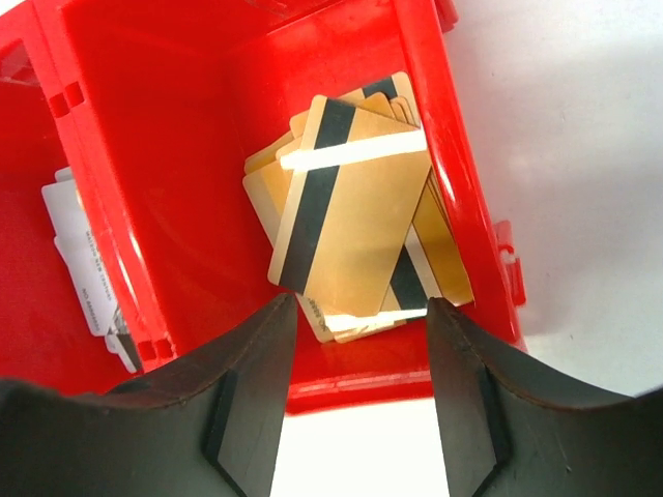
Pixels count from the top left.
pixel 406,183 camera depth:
16.2 cm
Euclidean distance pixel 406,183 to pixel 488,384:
9.9 cm
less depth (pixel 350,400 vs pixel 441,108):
Pixel 441,108
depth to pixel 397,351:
17.2 cm
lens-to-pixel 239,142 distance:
20.5 cm
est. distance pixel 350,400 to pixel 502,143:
11.7 cm
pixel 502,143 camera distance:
17.2 cm
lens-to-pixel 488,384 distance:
7.5 cm
